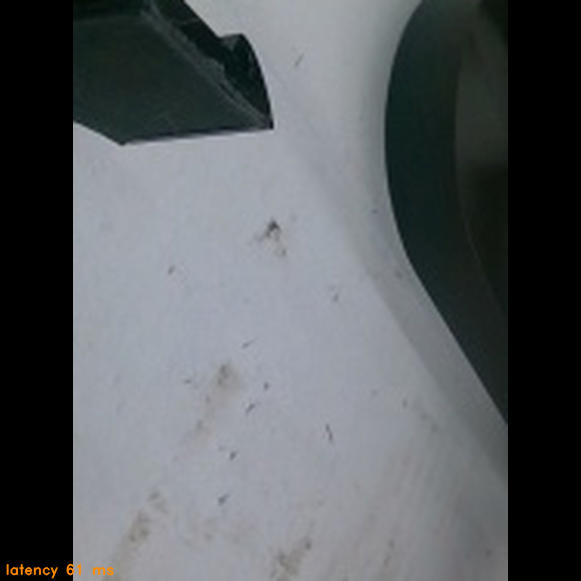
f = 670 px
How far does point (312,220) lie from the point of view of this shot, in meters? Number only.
0.235
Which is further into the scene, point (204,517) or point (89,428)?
point (204,517)
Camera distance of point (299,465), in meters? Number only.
0.236
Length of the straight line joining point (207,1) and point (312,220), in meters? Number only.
0.078
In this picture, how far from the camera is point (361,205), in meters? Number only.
0.258
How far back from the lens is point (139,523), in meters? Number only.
0.182
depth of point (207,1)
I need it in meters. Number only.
0.195
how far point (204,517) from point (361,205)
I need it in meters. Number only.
0.128
